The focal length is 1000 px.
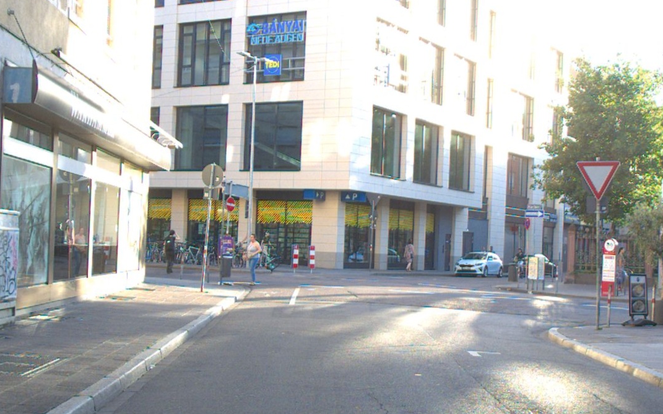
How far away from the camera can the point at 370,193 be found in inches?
1999

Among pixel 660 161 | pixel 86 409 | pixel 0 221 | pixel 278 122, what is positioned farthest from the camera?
pixel 278 122

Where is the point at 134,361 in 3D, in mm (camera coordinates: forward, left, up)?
(11305, 2241, -1677)

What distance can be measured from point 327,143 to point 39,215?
33619 millimetres

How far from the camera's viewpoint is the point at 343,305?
75.4 feet

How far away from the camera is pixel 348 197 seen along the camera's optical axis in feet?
167

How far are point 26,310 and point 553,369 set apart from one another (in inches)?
336

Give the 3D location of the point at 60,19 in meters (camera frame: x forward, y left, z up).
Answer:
(17.63, 4.79, 3.16)

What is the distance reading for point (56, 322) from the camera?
1496cm

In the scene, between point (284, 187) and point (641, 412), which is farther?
point (284, 187)

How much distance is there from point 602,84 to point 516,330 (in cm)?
3021

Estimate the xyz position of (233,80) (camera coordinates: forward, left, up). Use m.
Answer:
(52.95, 5.19, 6.39)

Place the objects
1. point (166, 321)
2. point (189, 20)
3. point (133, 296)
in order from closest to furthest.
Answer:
point (166, 321) → point (133, 296) → point (189, 20)

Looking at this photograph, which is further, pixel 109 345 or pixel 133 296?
pixel 133 296

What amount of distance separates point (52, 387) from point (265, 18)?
44.8 meters

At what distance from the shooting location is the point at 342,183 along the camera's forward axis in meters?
49.3

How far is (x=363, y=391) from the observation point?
394 inches

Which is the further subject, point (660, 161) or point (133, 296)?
point (660, 161)

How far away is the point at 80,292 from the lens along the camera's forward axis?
64.3 feet

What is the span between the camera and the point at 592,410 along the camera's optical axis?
9289 mm

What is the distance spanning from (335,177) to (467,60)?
17.0m

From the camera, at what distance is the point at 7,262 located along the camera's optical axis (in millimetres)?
13881

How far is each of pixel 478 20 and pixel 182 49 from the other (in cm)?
1932
